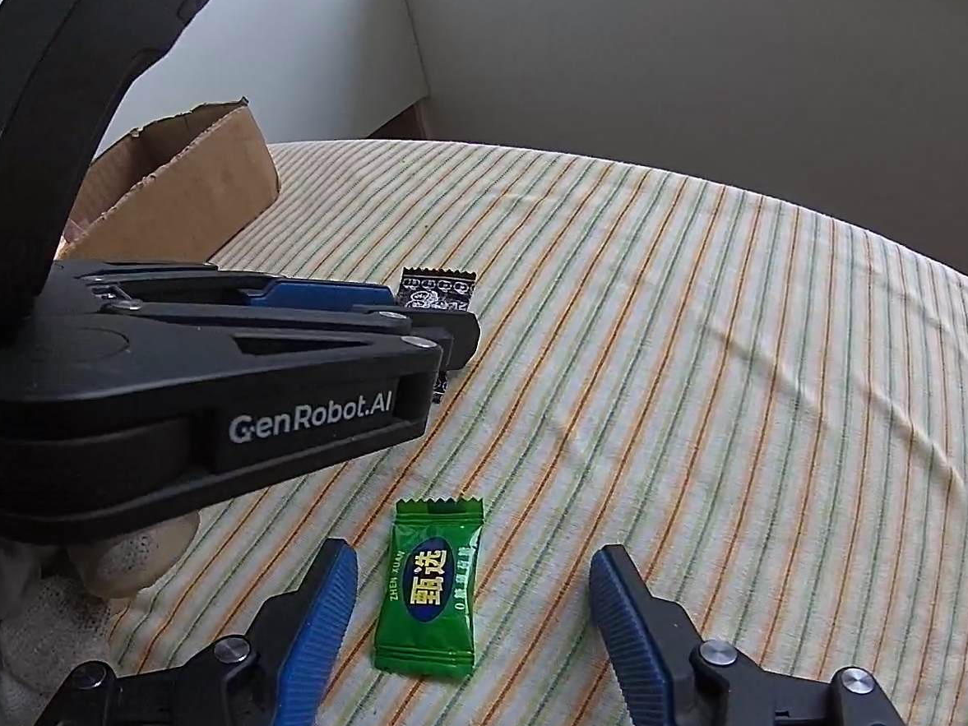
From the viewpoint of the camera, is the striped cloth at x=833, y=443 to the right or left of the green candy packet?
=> right
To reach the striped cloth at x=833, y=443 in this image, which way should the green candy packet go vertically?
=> up
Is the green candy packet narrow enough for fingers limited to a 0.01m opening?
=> No
